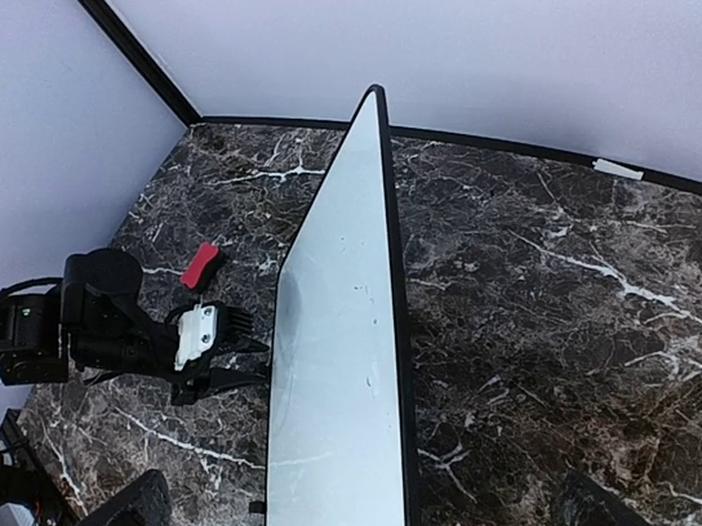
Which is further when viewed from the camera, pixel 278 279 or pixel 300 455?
pixel 278 279

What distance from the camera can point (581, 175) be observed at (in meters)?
0.467

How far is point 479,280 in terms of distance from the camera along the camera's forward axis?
1.491ft

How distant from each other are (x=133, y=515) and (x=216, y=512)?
43.3 cm

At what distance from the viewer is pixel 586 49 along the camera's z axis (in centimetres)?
37.2

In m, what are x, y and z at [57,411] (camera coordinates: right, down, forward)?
(-0.497, 0.246, 0.603)

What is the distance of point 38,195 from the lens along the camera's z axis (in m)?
0.659

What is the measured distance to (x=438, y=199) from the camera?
1.726 feet

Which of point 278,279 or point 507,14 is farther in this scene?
point 278,279

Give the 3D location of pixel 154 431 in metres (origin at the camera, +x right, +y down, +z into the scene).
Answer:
(-0.259, 0.218, 0.511)

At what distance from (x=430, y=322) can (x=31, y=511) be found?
0.699m

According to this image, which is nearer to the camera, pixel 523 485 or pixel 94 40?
pixel 523 485

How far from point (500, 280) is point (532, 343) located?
0.256ft

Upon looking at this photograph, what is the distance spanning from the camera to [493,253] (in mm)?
463

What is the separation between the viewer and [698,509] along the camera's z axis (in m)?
0.259

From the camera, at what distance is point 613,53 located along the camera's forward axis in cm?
35.7

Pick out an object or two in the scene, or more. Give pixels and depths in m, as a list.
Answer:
- eraser block (198, 263): 0.601 m

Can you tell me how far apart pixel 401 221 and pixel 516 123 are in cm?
19.7
